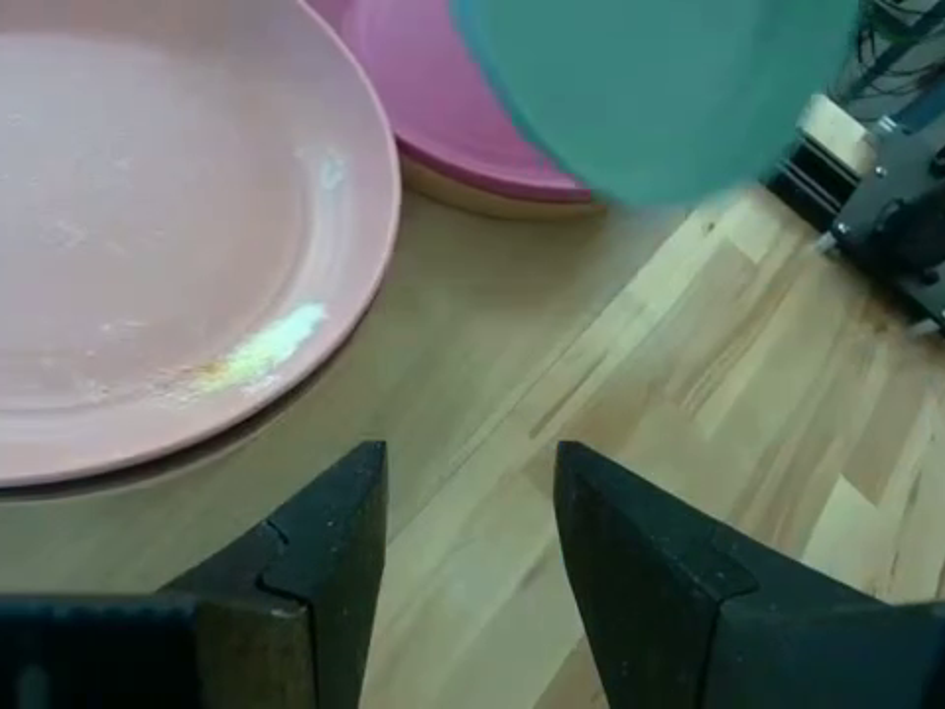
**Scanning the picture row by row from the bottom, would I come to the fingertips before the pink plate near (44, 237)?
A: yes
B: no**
A

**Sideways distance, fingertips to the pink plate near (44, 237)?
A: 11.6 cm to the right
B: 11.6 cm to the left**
B

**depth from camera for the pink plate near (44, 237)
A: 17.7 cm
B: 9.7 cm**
A

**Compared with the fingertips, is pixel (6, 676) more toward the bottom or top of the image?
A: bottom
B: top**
A

